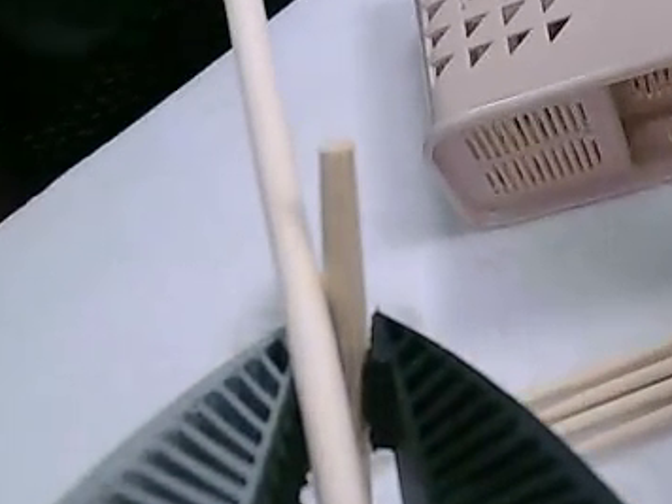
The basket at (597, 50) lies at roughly 28 cm from the camera.
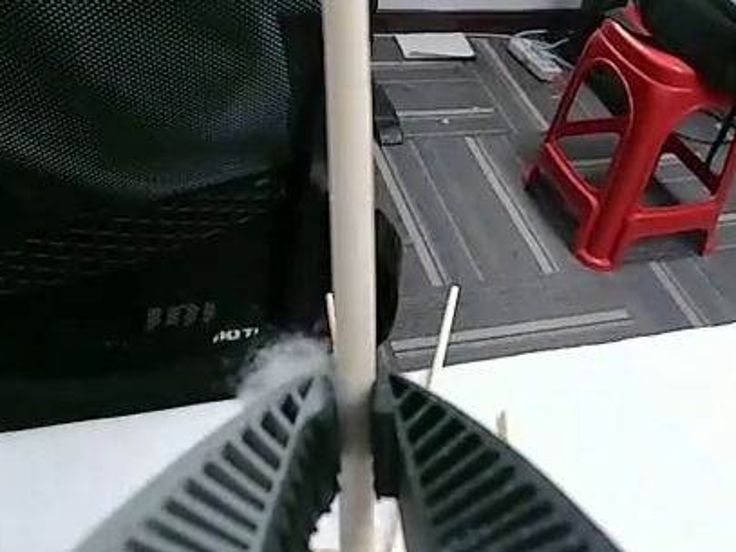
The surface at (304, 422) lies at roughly 11 cm from the camera.
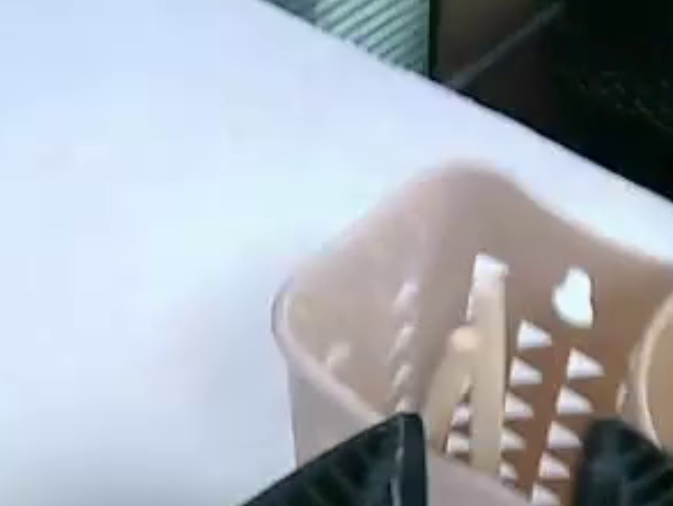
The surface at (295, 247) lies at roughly 48 cm from the camera.
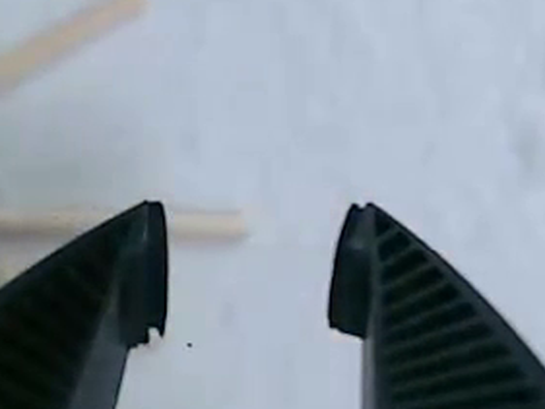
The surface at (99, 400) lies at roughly 11 cm from the camera.
